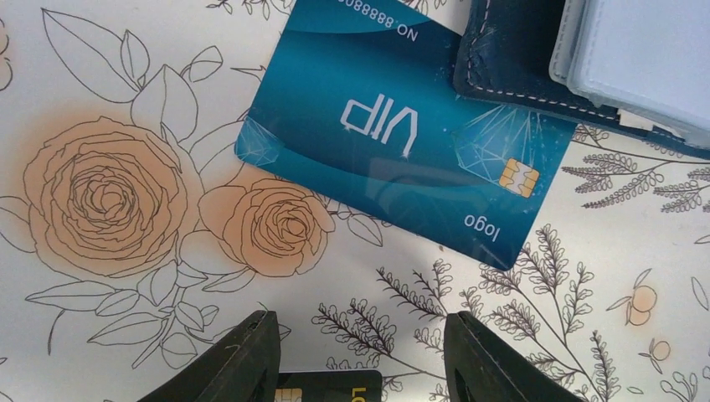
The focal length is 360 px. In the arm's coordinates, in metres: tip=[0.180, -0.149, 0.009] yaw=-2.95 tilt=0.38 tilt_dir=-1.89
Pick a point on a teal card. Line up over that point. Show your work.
Teal card: pixel (393, 142)
Spot straight below the gripper: (359, 320)
Error right in the image: about 0.010 m
Error up in the image: about 0.049 m
Image right, in the arm's axes = (cos(yaw), sin(yaw)) = (cos(-2.95), sin(-2.95)) = (-0.982, -0.190)
Image up, in the arm's axes = (-sin(yaw), cos(yaw)) = (0.190, -0.982)
Move = error right * image right + error up * image up = 0.010 * (-0.982, -0.190) + 0.049 * (0.190, -0.982) = (-0.001, -0.050) m
Target = tip + move = (0.180, -0.149) + (-0.001, -0.050) = (0.179, -0.199) m
Length of the move = sqrt((-0.001)^2 + (-0.050)^2) = 0.050 m
Already lined up (within 0.02 m)? 0.050 >= 0.02, so no
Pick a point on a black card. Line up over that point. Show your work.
Black card: pixel (328, 386)
Spot straight below the gripper: (359, 320)
Error right in the image: about -0.009 m
Error up in the image: about -0.019 m
Image right, in the arm's axes = (cos(yaw), sin(yaw)) = (cos(-2.95), sin(-2.95)) = (-0.982, -0.190)
Image up, in the arm's axes = (-sin(yaw), cos(yaw)) = (0.190, -0.982)
Move = error right * image right + error up * image up = -0.009 * (-0.982, -0.190) + (-0.019) * (0.190, -0.982) = (0.005, 0.020) m
Target = tip + move = (0.180, -0.149) + (0.005, 0.020) = (0.185, -0.129) m
Length of the move = sqrt(0.005^2 + 0.020^2) = 0.021 m
Already lined up (within 0.02 m)? 0.021 >= 0.02, so no
